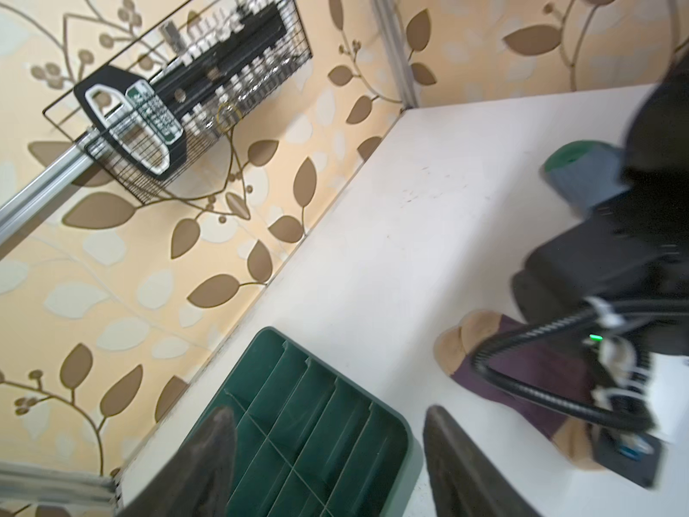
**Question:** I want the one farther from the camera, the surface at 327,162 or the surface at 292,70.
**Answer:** The surface at 327,162

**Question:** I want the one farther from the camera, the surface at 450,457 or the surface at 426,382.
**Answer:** The surface at 426,382

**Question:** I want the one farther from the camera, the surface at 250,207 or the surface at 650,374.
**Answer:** The surface at 250,207

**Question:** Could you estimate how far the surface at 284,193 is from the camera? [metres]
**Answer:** Around 0.701 meters

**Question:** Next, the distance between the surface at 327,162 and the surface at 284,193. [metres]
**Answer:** Around 0.150 meters

